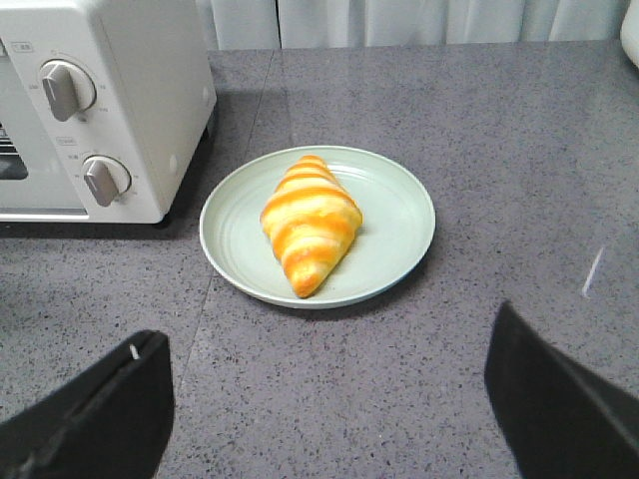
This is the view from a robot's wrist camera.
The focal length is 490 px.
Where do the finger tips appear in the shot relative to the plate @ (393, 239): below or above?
Below

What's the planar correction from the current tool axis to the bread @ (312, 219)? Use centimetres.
Left: 0.8 centimetres, down: 5.7 centimetres

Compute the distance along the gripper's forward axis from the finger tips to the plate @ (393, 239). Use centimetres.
29.0 centimetres

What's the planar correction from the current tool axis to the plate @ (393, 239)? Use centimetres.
Right: 6.1 centimetres, down: 8.4 centimetres

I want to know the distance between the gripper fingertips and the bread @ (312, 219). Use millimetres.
269 millimetres

